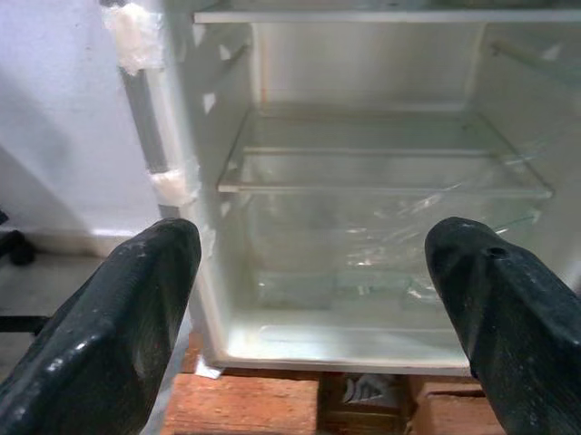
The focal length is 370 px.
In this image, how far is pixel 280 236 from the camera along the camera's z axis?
1.583 feet

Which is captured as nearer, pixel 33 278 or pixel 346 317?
pixel 346 317

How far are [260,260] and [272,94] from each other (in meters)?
0.278

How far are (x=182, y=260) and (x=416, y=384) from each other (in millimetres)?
558

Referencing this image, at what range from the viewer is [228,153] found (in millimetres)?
460

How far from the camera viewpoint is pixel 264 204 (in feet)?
1.477

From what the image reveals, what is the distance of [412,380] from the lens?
22.17 inches

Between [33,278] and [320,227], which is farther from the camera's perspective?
[33,278]

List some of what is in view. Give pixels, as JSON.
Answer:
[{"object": "clear crisper drawer", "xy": [364, 245]}]

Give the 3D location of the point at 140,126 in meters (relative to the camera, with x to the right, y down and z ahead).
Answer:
(-0.120, -0.070, 0.291)

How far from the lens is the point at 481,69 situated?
55.9 centimetres

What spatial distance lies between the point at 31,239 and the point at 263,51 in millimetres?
809

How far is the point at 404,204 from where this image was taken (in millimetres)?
434

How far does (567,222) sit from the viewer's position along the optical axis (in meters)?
0.379

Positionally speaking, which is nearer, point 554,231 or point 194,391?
point 554,231

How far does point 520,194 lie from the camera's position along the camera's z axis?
0.409 meters

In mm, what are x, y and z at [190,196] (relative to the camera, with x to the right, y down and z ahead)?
(-94, -18, 339)

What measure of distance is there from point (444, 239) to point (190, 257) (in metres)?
0.063
